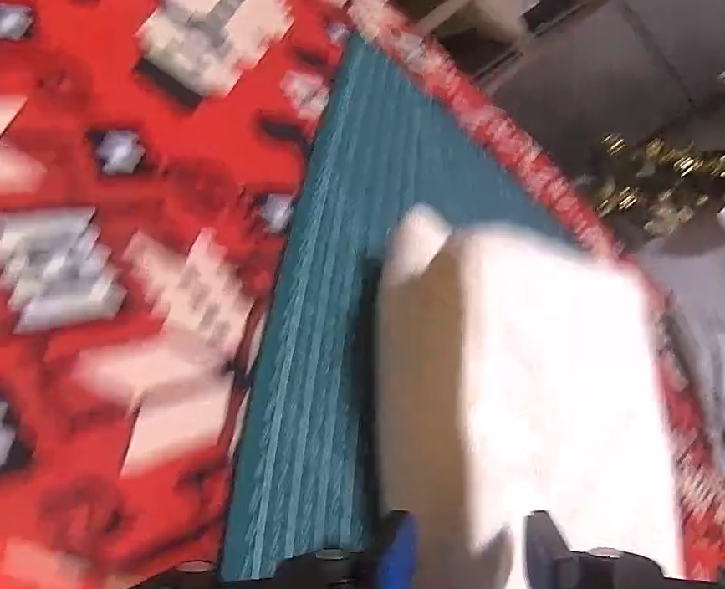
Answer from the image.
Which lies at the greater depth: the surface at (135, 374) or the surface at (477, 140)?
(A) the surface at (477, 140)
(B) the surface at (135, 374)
(A)
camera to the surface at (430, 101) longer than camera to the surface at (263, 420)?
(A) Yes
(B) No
(A)
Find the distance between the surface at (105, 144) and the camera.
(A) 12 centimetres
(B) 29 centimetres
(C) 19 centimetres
(C)
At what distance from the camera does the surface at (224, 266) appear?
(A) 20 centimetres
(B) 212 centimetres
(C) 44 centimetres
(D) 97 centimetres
(A)
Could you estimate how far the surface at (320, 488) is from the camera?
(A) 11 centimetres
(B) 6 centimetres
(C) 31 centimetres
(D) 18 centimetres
(D)
